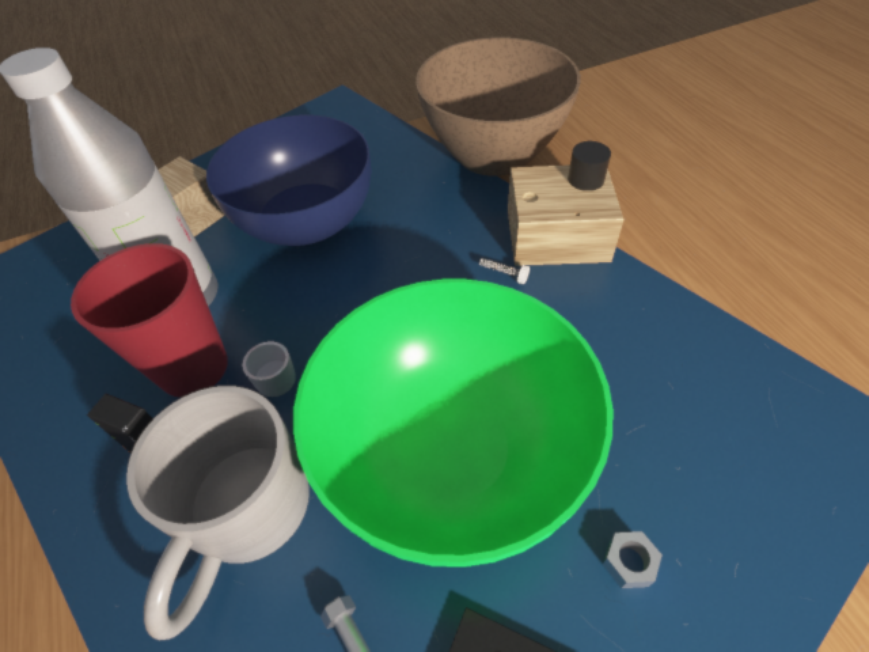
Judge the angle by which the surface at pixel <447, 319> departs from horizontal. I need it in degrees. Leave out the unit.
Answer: 63
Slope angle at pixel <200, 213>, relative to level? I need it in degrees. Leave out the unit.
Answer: 90
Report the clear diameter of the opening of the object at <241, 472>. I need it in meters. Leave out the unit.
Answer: 0.073
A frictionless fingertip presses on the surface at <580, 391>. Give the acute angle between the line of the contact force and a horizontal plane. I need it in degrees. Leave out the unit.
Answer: 21
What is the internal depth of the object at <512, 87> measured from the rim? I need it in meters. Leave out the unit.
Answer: 0.076
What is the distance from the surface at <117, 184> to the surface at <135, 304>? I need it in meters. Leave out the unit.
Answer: 0.082
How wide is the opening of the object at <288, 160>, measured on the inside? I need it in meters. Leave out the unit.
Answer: 0.130
